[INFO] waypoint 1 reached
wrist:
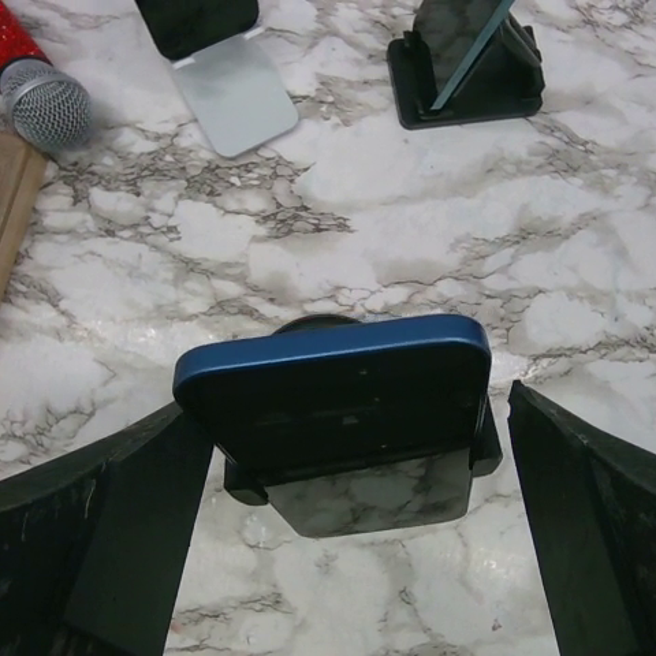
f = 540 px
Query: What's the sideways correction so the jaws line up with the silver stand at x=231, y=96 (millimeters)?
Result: 102mm to the left
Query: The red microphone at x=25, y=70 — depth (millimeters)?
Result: 330mm
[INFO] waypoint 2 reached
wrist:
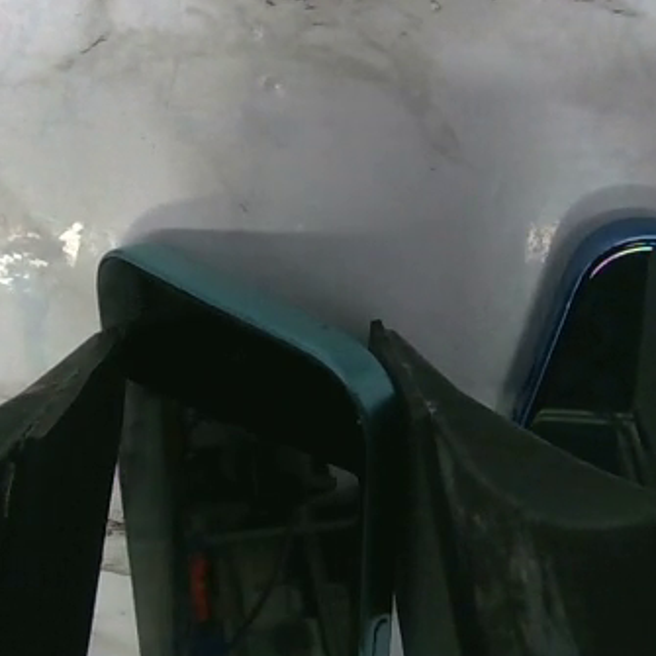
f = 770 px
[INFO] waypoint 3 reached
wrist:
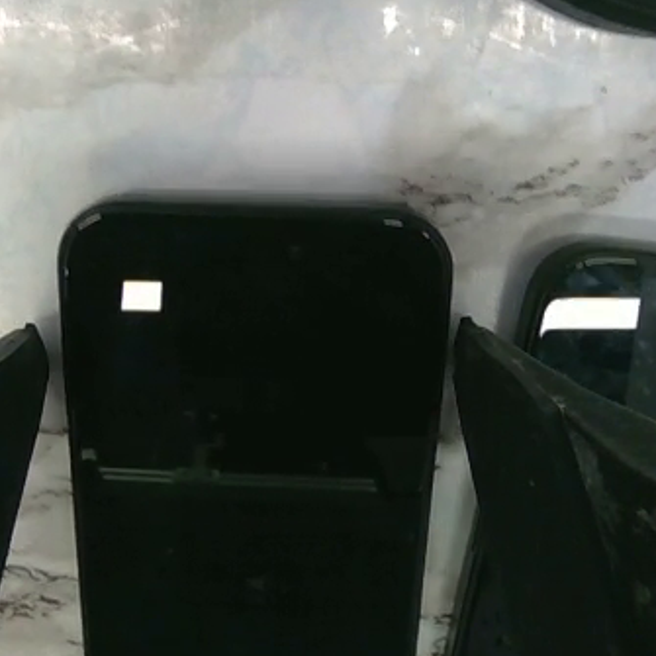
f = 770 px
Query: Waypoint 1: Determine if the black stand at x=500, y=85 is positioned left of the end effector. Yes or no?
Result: no
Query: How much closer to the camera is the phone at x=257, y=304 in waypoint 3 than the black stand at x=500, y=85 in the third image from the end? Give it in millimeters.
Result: 270mm
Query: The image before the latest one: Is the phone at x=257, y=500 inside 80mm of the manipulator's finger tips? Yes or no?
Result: yes
